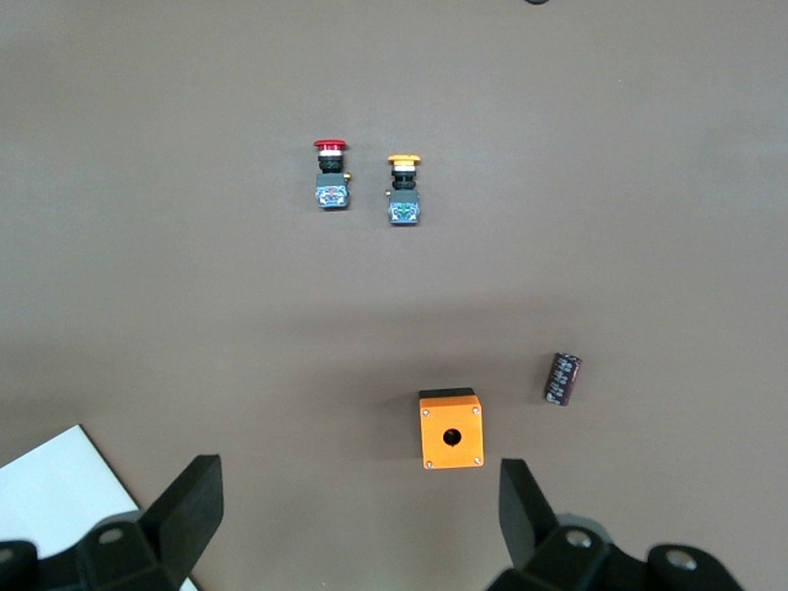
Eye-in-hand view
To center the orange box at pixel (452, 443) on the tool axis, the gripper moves 8 cm right and 16 cm down.
